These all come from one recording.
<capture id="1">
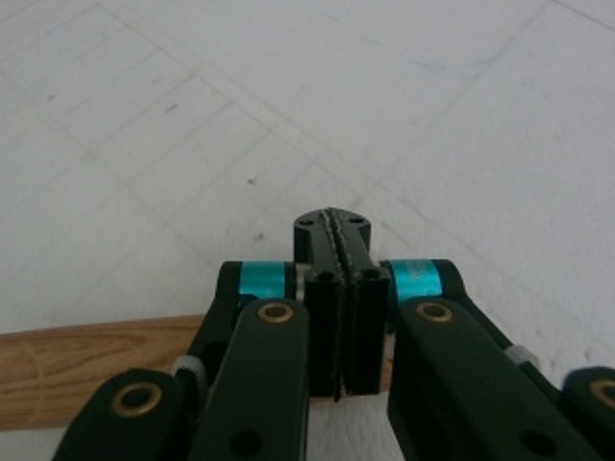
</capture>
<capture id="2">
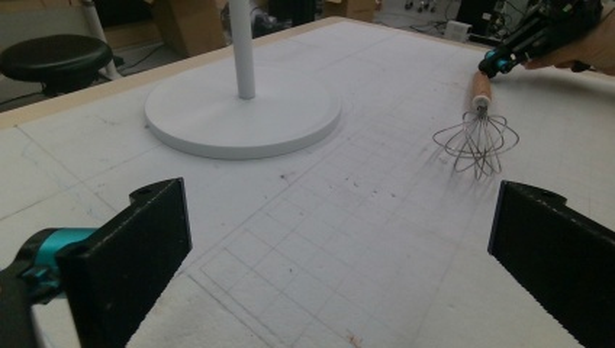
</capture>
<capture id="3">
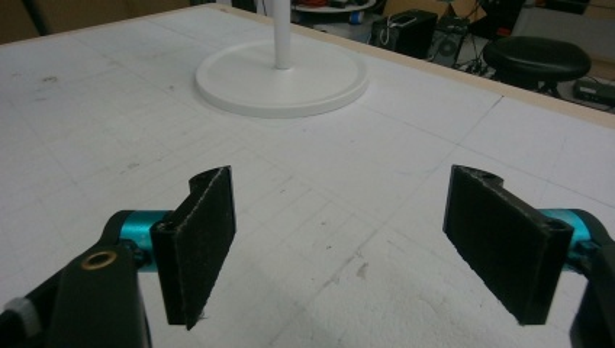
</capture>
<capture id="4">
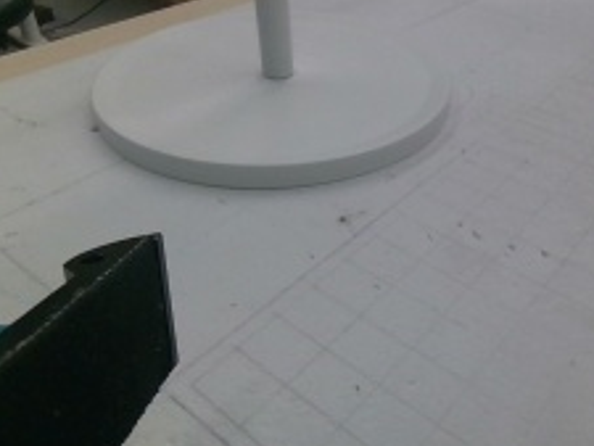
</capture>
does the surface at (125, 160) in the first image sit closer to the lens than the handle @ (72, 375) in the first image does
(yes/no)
No.

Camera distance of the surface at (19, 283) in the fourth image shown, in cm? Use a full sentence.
The estimated depth of the surface at (19, 283) in the fourth image shown from the camera is 23.5 cm.

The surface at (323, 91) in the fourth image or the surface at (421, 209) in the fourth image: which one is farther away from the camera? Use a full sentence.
Of the surface at (323, 91) in the fourth image and the surface at (421, 209) in the fourth image, the one sitting further away is the surface at (323, 91) in the fourth image.

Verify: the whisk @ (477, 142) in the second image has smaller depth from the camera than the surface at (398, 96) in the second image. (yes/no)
Yes.

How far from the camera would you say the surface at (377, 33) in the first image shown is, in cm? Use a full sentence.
From the lens, the surface at (377, 33) in the first image shown is about 16.4 cm away.

